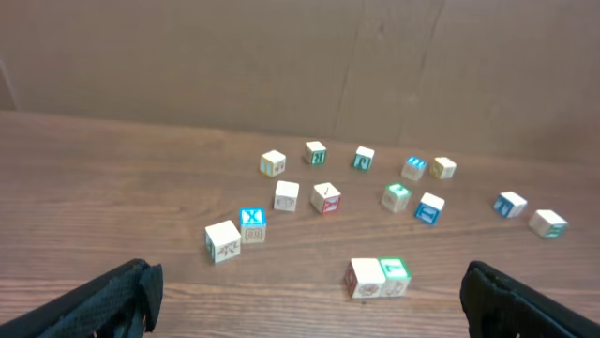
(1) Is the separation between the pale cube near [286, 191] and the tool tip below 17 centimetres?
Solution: No
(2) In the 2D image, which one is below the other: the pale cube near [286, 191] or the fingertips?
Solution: The fingertips
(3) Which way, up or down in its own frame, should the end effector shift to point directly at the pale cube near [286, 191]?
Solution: Down
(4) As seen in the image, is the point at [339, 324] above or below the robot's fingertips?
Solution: Below
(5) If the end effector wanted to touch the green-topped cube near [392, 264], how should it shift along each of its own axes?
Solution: 10.0 centimetres to the right / 16.6 centimetres down / 18.3 centimetres forward
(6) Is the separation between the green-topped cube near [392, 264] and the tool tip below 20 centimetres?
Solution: No
